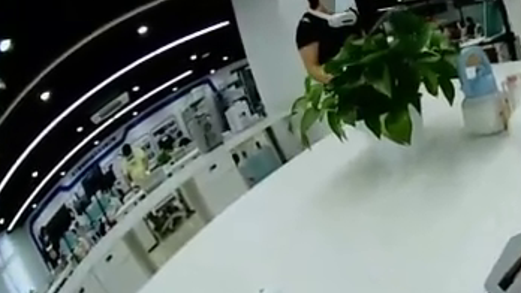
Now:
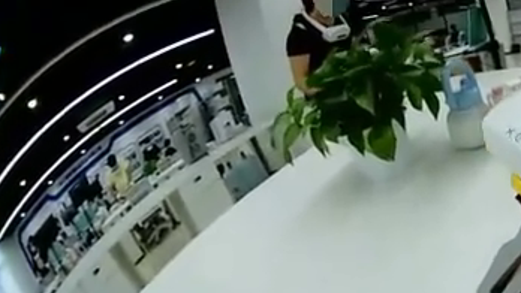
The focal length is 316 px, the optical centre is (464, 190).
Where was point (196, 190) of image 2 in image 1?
[211, 178]
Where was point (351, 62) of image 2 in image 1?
[368, 48]
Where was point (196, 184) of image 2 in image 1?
[211, 173]
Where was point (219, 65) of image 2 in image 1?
[234, 56]
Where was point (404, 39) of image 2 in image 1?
[421, 27]
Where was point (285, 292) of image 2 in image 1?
[298, 271]
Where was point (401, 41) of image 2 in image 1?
[418, 28]
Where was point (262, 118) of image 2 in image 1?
[278, 109]
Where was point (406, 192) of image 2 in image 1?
[421, 176]
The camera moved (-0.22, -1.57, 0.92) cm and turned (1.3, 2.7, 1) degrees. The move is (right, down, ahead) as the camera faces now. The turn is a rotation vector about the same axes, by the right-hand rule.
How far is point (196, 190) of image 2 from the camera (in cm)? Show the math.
Same point in image 1: (211, 178)
Lens distortion: too large to triangulate
Estimated depth ≈ 169.1 cm
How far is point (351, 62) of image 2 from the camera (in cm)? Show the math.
Same point in image 1: (368, 48)
Lens distortion: too large to triangulate
Estimated depth ≈ 55.2 cm
